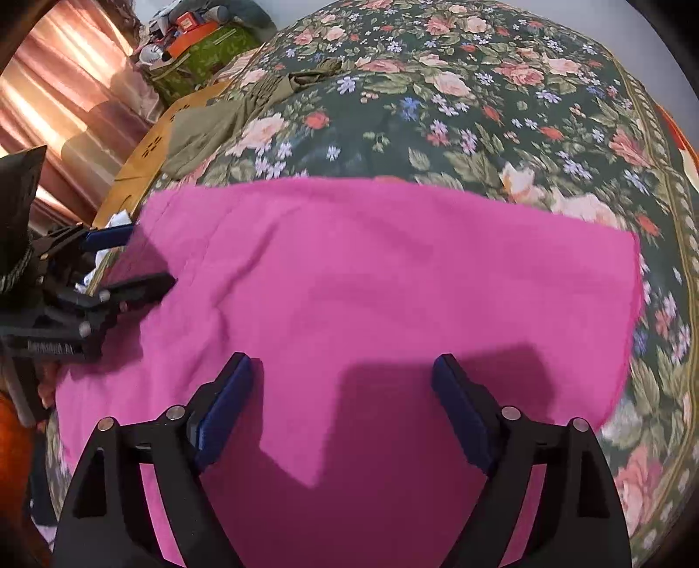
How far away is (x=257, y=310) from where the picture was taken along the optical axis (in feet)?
0.410

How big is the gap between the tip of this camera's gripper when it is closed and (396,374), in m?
0.032

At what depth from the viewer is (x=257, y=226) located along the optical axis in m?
0.144

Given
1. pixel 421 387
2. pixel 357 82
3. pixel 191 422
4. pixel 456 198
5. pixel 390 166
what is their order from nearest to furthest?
pixel 191 422 < pixel 421 387 < pixel 456 198 < pixel 390 166 < pixel 357 82

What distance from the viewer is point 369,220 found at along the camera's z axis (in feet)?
0.428

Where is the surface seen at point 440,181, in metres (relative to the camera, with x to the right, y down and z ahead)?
(0.061, -0.067, 0.151)

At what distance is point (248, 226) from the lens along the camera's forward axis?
14.6 centimetres

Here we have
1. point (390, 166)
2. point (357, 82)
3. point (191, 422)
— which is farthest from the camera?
point (357, 82)

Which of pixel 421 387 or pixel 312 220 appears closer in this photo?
pixel 421 387

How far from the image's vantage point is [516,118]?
17.0 cm

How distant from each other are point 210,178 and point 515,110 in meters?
0.286

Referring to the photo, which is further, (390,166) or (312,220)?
(390,166)

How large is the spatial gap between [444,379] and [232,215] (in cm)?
14.6

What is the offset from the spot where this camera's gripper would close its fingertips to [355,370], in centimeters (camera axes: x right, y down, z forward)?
(0.4, -0.4, -2.2)

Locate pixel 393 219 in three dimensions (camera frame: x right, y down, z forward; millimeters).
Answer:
(25, -35, 129)

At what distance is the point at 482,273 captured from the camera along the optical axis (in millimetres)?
110

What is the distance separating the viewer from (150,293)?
0.129 metres

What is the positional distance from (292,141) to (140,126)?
168.9 cm

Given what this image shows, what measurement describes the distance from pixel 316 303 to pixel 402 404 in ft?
0.188

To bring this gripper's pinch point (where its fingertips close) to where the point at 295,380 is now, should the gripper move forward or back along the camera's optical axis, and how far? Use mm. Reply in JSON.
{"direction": "back", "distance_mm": 20}

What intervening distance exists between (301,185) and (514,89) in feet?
0.837

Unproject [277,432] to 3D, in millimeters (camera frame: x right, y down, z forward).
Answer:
(-27, 60, 100)

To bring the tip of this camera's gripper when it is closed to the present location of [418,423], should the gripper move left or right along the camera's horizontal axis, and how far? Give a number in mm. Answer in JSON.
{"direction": "right", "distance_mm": 29}

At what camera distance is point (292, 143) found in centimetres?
18.1

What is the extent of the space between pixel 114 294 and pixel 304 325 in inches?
4.27

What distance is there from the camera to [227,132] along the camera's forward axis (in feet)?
1.083

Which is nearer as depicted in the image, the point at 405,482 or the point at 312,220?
the point at 405,482
